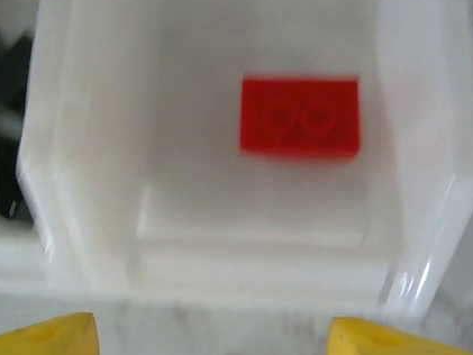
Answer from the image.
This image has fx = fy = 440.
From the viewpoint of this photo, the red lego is 17.9 cm away.
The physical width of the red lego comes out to 3.2 cm.
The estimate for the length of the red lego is 4.7 cm.
